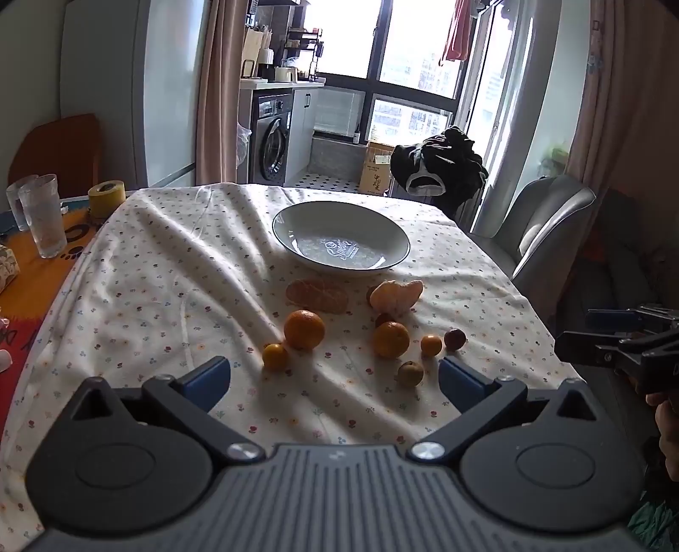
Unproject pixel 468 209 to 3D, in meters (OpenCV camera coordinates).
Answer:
(0.648, -0.360, 1.410)

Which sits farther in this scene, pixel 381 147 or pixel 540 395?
pixel 381 147

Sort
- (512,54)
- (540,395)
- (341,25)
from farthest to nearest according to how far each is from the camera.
(341,25) → (512,54) → (540,395)

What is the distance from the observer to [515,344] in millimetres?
377

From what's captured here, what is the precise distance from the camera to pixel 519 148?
3.794 feet

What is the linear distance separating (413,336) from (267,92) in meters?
1.795

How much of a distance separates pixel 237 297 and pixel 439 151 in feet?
4.026

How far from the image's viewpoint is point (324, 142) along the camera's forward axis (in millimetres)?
2775

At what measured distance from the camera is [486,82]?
1732 mm

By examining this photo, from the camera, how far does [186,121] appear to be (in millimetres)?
1043

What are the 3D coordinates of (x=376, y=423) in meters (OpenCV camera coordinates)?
(0.037, 0.126, 0.262)

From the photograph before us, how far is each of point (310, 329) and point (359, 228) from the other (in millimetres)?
270

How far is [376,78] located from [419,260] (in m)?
2.660

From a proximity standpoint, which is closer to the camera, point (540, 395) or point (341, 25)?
point (540, 395)

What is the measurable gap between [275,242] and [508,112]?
5.108ft

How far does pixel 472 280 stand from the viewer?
19.05 inches

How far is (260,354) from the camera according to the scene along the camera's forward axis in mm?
311

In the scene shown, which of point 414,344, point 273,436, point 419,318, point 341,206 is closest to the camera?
point 273,436

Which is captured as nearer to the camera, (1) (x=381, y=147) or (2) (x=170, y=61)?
(2) (x=170, y=61)

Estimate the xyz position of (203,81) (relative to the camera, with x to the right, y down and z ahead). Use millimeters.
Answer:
(-539, -827, 1018)

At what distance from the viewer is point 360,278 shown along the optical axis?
1.445 feet

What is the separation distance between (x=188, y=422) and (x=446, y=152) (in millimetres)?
1434

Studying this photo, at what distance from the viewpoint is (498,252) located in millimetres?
1256
